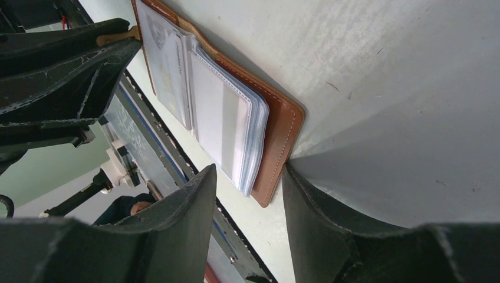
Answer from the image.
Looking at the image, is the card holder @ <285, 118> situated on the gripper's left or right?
right
